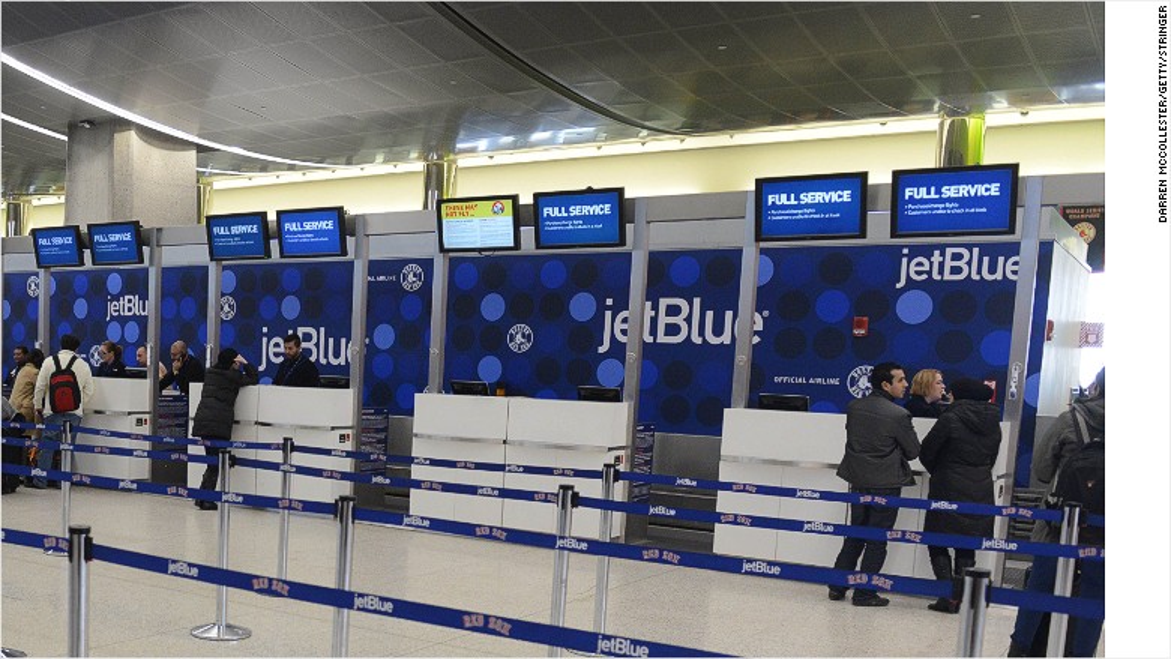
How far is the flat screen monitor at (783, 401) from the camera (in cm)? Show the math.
Edges: (757, 401), (810, 403)
Real size ~ 40.4 cm
Size in pixels = sqrt((810 - 757)**2 + (403 - 401)**2) = 53 px
Focal length ~ 1030 px
Depth = focal length * real size / size in pixels = 1030 * 40.4 / 53 = 785.1 cm
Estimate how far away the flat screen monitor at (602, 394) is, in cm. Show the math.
Edges: (576, 392), (621, 395)
Real size ~ 38.2 cm
Size in pixels = sqrt((621 - 576)**2 + (395 - 392)**2) = 45 px
Depth = focal length * real size / size in pixels = 1030 * 38.2 / 45 = 874.4 cm
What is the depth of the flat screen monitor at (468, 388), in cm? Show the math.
Edges: (450, 386), (491, 388)
Real size ~ 37.1 cm
Size in pixels = sqrt((491 - 450)**2 + (388 - 386)**2) = 41 px
Depth = focal length * real size / size in pixels = 1030 * 37.1 / 41 = 932.0 cm
